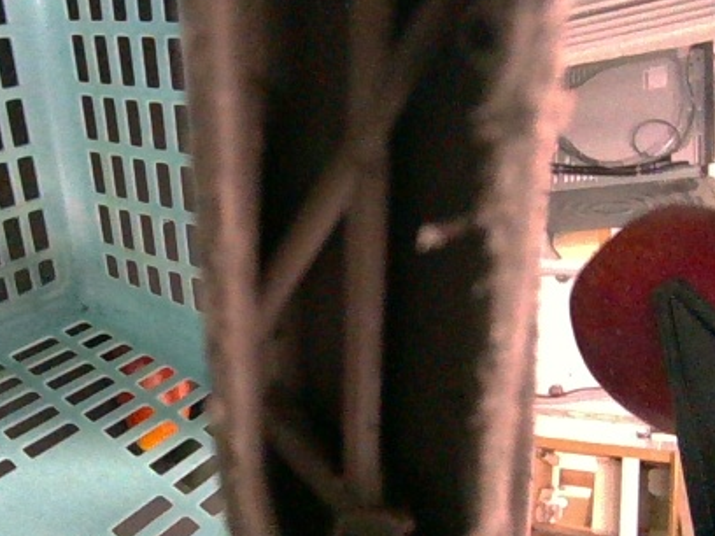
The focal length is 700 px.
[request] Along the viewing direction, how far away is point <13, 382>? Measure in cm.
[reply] The camera sees point <13, 382> at a depth of 29.9 cm.
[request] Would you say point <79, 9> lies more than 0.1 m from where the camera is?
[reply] Yes
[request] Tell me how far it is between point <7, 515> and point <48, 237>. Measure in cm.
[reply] Between point <7, 515> and point <48, 237>, the distance is 13.7 cm.
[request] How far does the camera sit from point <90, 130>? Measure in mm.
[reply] Point <90, 130> has a depth from the camera of 304 mm.
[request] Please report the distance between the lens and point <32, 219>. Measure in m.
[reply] Relative to the camera, point <32, 219> sits at a depth of 0.316 m.
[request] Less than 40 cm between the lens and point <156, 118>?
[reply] Yes
